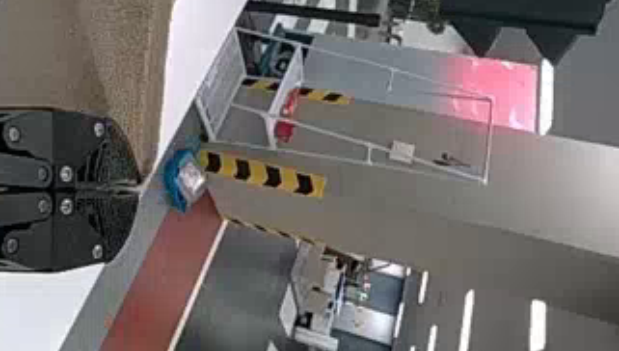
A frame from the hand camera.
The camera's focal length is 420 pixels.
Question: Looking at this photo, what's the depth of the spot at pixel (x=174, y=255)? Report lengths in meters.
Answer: It's about 2.512 meters away.

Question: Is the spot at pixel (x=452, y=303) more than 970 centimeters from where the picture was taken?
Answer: No.

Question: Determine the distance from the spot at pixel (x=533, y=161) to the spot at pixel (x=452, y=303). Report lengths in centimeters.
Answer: That's roughly 579.2 centimeters.

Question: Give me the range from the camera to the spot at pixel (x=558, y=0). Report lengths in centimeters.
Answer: 203.8 centimeters.

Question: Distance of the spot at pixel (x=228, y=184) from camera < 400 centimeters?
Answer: Yes.

